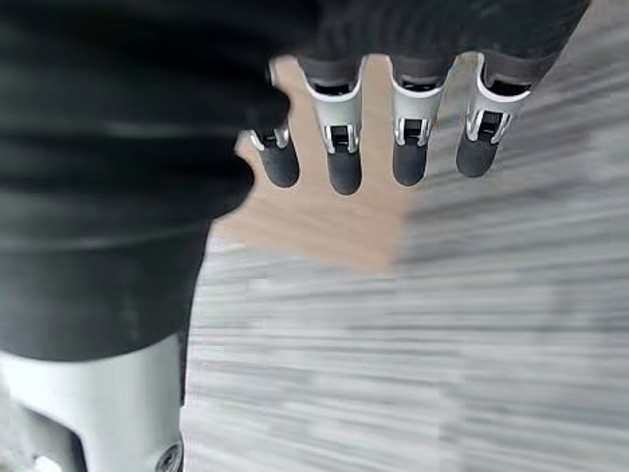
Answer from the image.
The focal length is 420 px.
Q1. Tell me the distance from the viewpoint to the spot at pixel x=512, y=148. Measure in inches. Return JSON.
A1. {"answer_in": 26.7}

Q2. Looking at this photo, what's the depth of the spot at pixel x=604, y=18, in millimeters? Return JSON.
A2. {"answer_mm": 630}

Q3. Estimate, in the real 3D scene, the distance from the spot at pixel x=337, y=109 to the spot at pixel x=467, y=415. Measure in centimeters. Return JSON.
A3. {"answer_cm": 65.0}

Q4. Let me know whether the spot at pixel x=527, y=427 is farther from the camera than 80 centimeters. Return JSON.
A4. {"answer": false}

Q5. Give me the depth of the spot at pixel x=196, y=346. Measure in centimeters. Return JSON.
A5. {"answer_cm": 119.7}

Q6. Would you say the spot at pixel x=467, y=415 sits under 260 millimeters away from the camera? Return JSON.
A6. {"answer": false}

